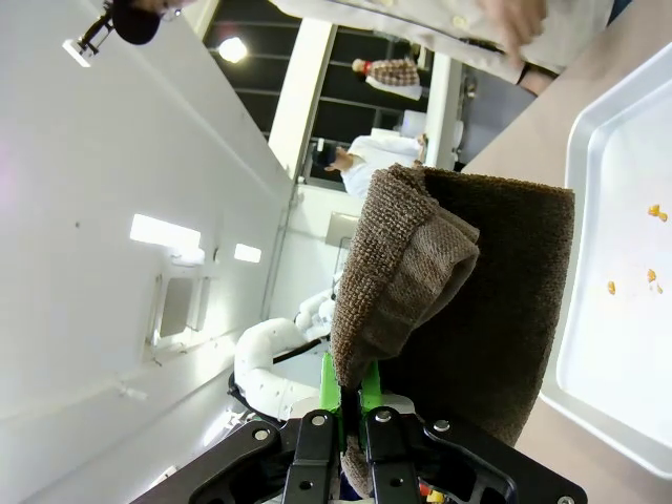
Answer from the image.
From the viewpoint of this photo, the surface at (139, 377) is 8.6 feet away.
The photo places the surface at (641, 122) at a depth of 1.0 feet.
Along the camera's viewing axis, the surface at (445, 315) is 0.4 feet out.
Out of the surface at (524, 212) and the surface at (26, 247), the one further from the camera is the surface at (26, 247).
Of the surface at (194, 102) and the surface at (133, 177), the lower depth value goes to the surface at (133, 177).
